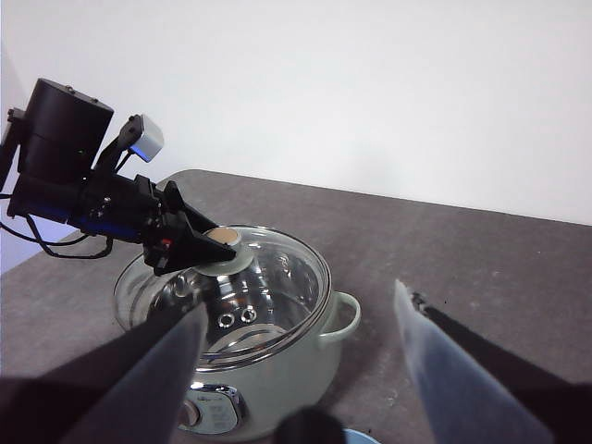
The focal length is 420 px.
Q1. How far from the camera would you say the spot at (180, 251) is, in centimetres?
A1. about 43.8 centimetres

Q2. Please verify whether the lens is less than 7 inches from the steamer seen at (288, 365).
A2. no

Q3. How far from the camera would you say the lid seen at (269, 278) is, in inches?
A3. about 21.9 inches

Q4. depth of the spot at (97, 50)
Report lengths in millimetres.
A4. about 1054 millimetres

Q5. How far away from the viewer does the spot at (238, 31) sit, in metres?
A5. about 0.861 metres

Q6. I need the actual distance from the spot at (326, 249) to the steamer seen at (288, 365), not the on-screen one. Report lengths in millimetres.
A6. about 359 millimetres

